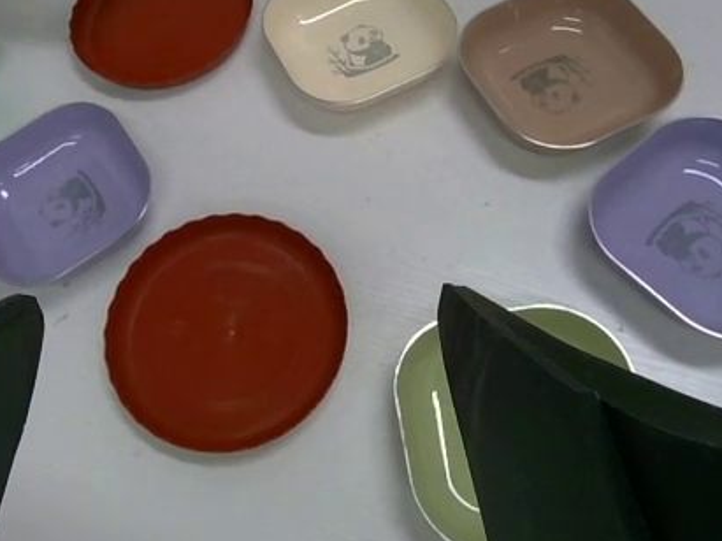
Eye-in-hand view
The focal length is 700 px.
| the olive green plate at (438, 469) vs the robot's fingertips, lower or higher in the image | Lower. |
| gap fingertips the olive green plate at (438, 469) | 33.6 centimeters. |
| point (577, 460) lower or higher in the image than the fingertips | Lower. |
